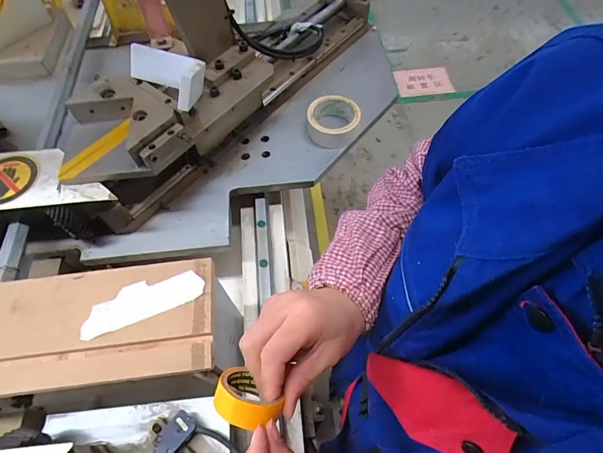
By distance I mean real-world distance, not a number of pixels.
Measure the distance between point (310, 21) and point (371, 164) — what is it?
3.466 ft

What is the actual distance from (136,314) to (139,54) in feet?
1.35

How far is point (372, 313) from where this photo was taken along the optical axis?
0.33 m

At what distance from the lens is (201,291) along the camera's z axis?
0.47 meters

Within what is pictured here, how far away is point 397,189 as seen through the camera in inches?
16.78

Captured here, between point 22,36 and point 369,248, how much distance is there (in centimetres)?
43.3

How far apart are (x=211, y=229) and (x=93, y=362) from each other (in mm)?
280

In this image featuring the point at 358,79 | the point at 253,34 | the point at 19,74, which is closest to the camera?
the point at 19,74

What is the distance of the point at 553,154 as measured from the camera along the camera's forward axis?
0.22 m

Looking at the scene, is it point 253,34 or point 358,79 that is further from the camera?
point 253,34

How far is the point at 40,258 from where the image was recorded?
0.66 meters

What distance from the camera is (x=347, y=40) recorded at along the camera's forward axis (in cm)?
85.9

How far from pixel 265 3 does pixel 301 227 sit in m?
1.43

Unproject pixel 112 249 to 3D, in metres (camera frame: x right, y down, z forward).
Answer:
(-0.316, 0.039, 0.640)

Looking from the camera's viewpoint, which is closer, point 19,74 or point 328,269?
point 328,269

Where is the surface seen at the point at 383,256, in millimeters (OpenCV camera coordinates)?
(75, 27, 349)

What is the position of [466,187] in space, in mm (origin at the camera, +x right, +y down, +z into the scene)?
(108, -26, 250)

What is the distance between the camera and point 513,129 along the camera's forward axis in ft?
0.77

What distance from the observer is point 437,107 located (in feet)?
6.23

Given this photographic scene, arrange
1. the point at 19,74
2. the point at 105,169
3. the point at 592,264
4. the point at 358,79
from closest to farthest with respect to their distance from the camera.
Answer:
the point at 592,264 → the point at 19,74 → the point at 105,169 → the point at 358,79

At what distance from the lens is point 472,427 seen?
209 mm

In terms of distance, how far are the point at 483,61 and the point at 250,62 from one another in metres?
1.82

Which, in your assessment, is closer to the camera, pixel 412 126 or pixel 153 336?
pixel 153 336
